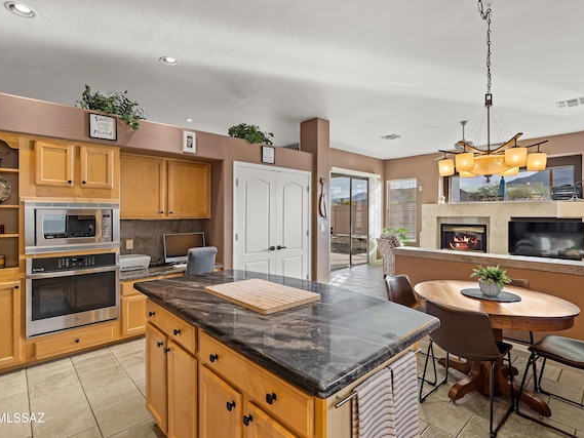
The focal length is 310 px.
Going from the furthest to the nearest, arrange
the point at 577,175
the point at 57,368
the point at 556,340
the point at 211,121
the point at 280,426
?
the point at 577,175 → the point at 211,121 → the point at 57,368 → the point at 556,340 → the point at 280,426

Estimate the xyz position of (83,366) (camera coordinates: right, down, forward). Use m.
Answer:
(-1.91, 1.35, 2.79)

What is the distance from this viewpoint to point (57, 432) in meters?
1.96

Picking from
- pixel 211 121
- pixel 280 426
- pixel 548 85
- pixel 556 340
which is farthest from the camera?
pixel 211 121

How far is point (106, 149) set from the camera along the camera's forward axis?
121 inches

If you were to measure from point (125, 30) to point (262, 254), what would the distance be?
9.62 feet

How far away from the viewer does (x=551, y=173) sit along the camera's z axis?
20.6 feet

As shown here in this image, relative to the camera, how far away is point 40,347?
2.75 m

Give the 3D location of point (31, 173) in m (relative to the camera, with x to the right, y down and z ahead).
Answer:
(-2.31, -0.40, 2.69)

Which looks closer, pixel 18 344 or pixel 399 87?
pixel 18 344

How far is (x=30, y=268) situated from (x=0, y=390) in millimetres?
963

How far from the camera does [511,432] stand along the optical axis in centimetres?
202

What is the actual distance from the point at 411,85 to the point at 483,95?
1076 mm

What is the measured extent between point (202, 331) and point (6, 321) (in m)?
2.36

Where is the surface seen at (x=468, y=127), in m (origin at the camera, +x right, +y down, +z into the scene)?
(3.04, -1.58, 5.47)

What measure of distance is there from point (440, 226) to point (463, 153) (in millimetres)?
4634

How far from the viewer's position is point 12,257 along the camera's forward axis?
275 cm

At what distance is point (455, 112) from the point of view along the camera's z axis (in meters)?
4.65

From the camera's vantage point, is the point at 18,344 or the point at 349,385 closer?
the point at 349,385

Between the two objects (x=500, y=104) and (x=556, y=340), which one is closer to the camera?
(x=556, y=340)

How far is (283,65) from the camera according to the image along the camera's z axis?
3.16m

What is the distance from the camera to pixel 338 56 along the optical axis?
3.00 metres

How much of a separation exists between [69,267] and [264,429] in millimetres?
2678
